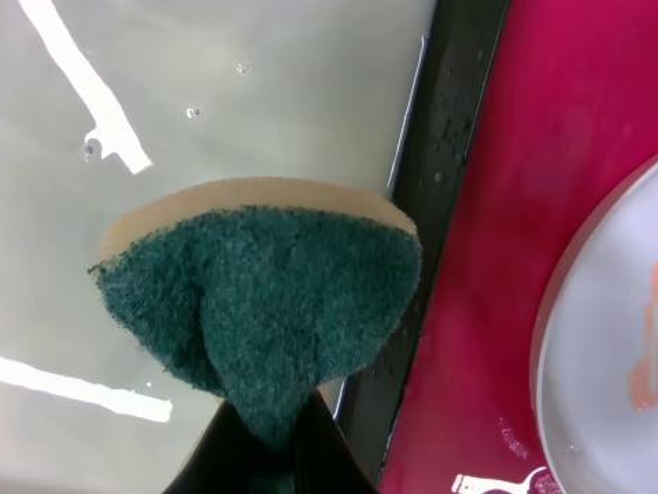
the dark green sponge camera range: 75 millimetres
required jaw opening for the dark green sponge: 40 millimetres
